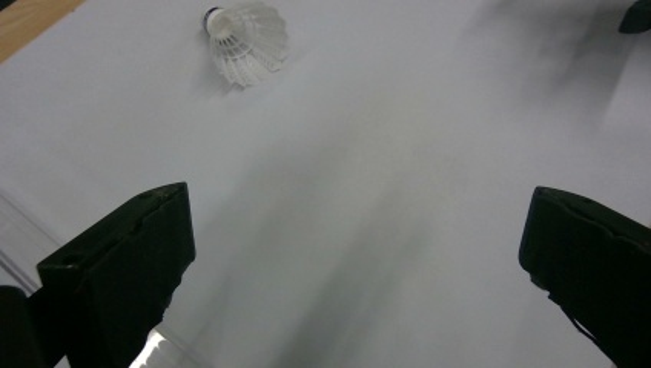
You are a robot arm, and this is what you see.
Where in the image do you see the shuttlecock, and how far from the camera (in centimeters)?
(246, 36), 29 cm
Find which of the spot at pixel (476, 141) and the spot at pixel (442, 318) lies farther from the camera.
the spot at pixel (476, 141)
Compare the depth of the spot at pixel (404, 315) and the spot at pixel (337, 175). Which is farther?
the spot at pixel (337, 175)
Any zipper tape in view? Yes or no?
no
